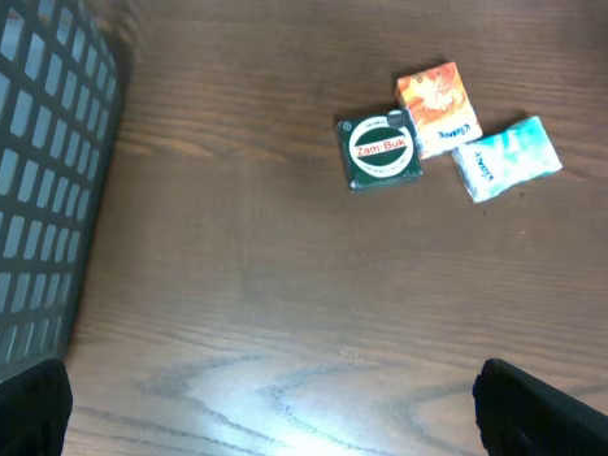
Question: Give the end-effector-frame move to the orange packet at (430, 91), all three parts. Answer in a sentence.
Answer: Move the gripper 14.3 cm right, 2.2 cm up and 31.9 cm forward.

Question: Lateral offset, tool tip to the teal packet at (512, 156)? Tell me briefly.
Answer: Probably 20.6 cm right.

Question: How far must you still advance to be level with the teal packet at (512, 156)? Tell me briefly.
Answer: 27.7 cm forward.

